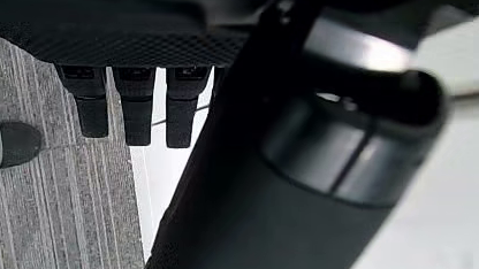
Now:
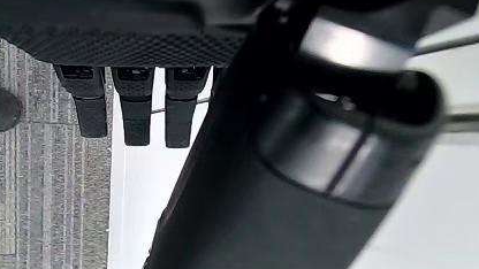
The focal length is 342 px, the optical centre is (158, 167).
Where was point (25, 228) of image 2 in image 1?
[63, 249]
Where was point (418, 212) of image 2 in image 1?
[441, 182]
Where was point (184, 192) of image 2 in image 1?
on the gripper
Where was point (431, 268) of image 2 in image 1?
[462, 232]
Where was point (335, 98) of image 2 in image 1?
on the gripper
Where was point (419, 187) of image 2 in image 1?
[438, 159]
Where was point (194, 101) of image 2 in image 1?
on the gripper
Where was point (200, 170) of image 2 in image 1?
on the gripper
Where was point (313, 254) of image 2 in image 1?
on the gripper
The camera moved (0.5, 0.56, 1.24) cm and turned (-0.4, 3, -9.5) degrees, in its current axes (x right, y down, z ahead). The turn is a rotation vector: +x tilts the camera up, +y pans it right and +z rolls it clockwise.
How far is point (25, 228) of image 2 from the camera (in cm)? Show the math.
Same point in image 1: (63, 249)
Lens distortion: small
Without the rotation = (63, 249) rotated by (0.4, -3, 9.5) degrees = (31, 229)
Shift in x = 31 - 25 = 6 px, too small to triangulate
Estimated depth ≈ 58.1 cm
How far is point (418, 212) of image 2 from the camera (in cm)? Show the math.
Same point in image 1: (441, 182)
Lens distortion: small
Without the rotation = (441, 182) rotated by (0.4, -3, 9.5) degrees = (406, 222)
Shift in x = 406 - 418 = -12 px
Pixels from centre = 406 - 158 = 248 px
Depth = (focal length · move right - pixels from centre · move ahead) / shift = (342 · 0.5 - 248 · 1.24) / (-12) = (171 - 307.52) / (-12) = -136.52 / (-12) = 11.4 cm
